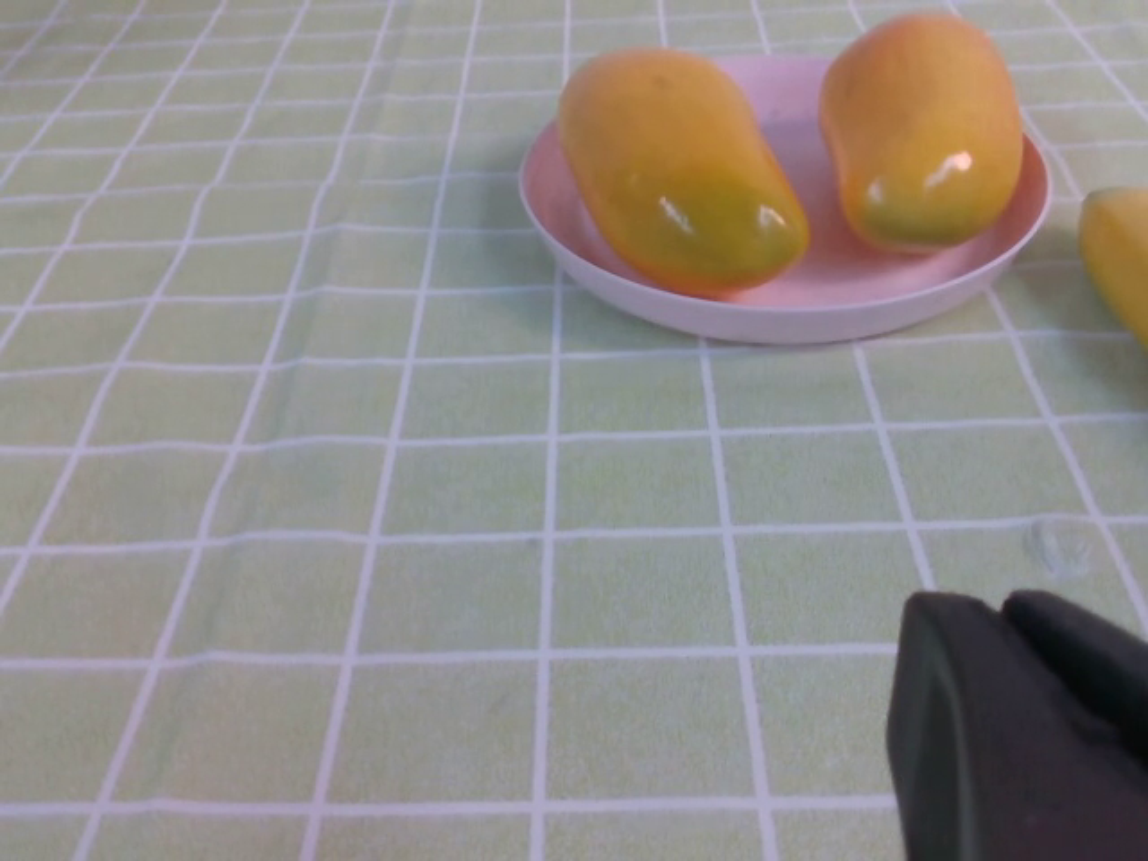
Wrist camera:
Q: width check, the mango at pixel 687,192 vs 4 centimetres: is it wider
A: yes
Q: Find the depth of the pink plate. A rough figure will do. Don't use digits.
A: thirty-seven centimetres
Q: I'd like the distance from the camera to the yellow skin at pixel 1114,214. A rough figure will do. Don't use digits.
A: thirty-five centimetres
Q: How far off is the mango at pixel 687,192 from whoever took this picture? A rough figure will do. Don't use digits.
A: thirty-four centimetres
